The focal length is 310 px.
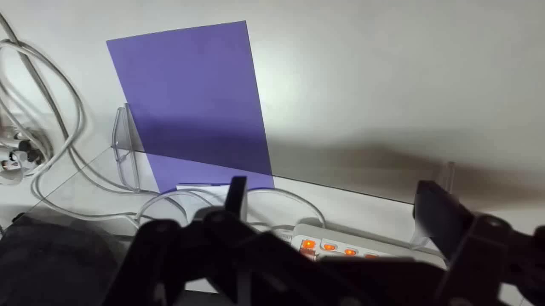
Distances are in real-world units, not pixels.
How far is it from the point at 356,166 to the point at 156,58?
1.332ft

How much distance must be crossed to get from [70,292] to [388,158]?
0.814 meters

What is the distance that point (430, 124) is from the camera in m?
0.520

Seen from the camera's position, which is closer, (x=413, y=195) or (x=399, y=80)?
(x=399, y=80)

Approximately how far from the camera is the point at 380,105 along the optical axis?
0.518 metres

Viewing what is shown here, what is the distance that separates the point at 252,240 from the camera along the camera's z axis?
95mm

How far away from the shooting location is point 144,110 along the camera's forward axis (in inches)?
23.61

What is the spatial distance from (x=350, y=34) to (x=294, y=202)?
33.4 cm

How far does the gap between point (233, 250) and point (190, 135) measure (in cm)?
53.9

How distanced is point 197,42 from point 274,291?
50.4 centimetres

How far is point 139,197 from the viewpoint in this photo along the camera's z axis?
704 mm

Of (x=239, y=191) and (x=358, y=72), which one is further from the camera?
(x=358, y=72)

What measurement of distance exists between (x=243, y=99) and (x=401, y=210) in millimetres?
368

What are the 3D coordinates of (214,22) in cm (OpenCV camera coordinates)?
(-9.4, -21.1, 49.7)

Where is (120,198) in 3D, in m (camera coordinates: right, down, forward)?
(-0.353, 0.101, 0.717)

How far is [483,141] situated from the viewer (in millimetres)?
519

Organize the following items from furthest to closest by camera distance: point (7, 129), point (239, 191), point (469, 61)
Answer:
point (7, 129), point (469, 61), point (239, 191)

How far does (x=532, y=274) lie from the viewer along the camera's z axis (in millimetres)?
113

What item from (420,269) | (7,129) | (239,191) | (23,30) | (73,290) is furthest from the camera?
(73,290)

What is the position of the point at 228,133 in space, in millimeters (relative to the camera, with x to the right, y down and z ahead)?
(-86, -40, 593)

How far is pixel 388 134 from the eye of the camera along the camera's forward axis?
540mm

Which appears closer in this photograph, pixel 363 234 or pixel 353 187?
pixel 353 187

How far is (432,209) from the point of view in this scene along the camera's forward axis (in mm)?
143
